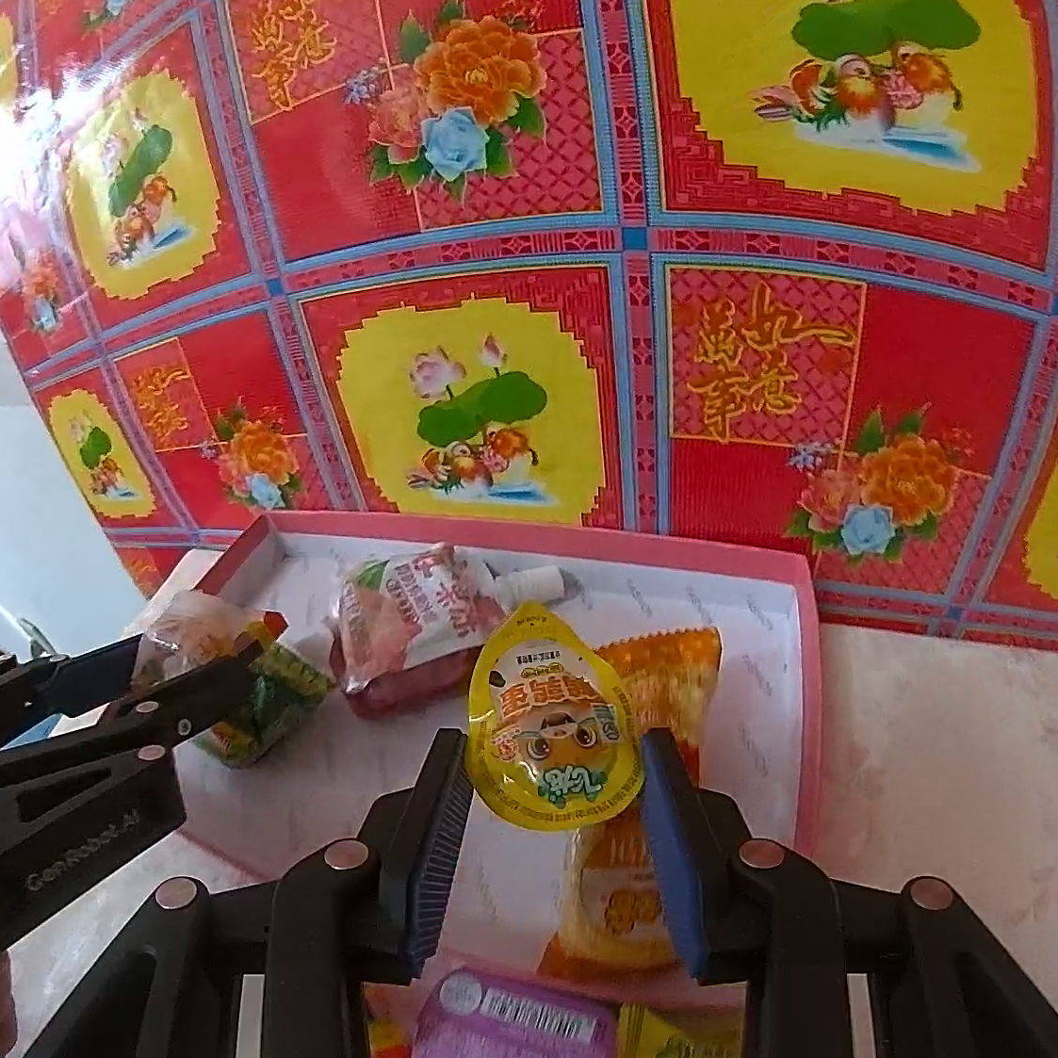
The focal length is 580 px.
<question>If a sheet slid horizontally across the camera's lens and covered the purple cup before the yellow packet at <678, 1056>, which side did it come in from, left or right?</question>
<answer>Left</answer>
<question>If a strip of tape covers one side edge of the picture far enough to hide the yellow packet at <678, 1056> but not the purple cup, which edge is it on: right or left?</question>
<answer>Right</answer>
<question>Using the usual image convention with the origin at the top-left corner, which has a greater row index: the yellow jelly pouch or the purple cup?</question>
<answer>The purple cup</answer>
<question>Which of the yellow jelly pouch or the purple cup leaves more empty space between itself and the bottom of the image?</question>
<answer>The yellow jelly pouch</answer>
